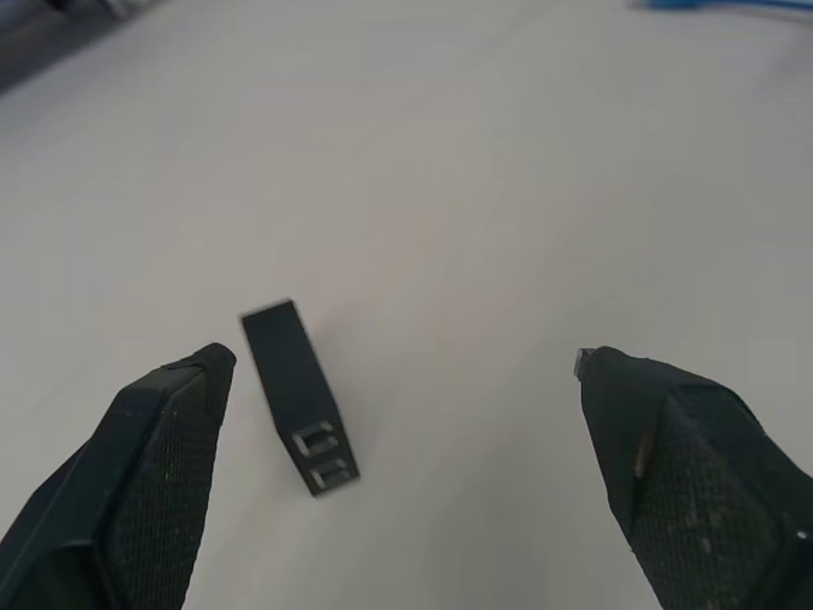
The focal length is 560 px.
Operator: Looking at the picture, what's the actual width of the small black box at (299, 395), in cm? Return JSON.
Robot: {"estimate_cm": 1.7}
